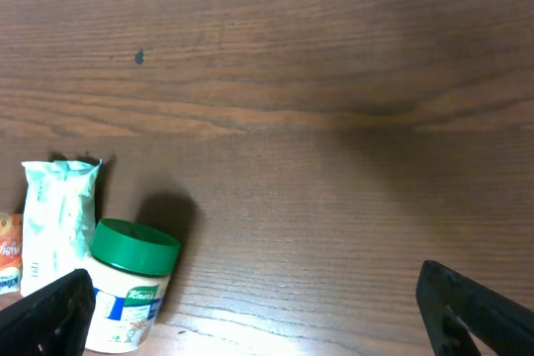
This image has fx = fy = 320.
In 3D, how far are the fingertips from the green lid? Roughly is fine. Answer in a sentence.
From the end effector fingertips to the green lid it is 16 cm.
